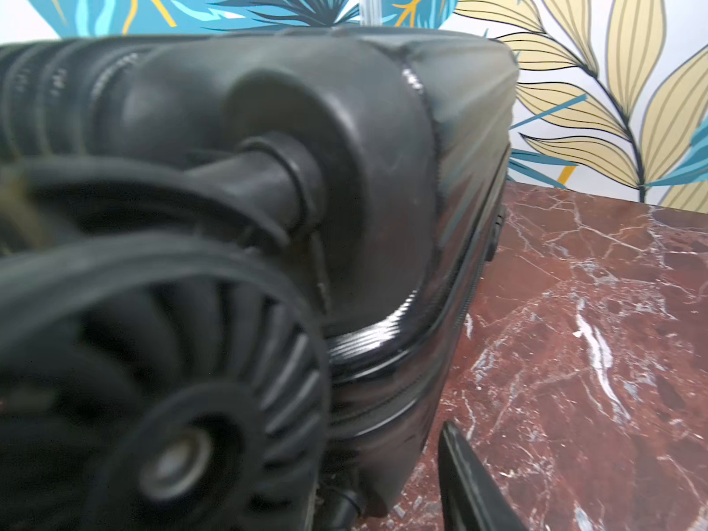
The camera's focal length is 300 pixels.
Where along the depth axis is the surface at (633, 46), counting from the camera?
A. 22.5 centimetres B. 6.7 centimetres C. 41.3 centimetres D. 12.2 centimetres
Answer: C.
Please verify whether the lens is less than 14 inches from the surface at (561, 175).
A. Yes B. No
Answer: B.
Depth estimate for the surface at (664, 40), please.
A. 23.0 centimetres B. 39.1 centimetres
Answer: B.
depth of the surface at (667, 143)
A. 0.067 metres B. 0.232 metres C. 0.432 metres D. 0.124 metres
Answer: C.
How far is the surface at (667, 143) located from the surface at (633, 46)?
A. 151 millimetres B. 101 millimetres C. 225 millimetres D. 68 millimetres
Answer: A.
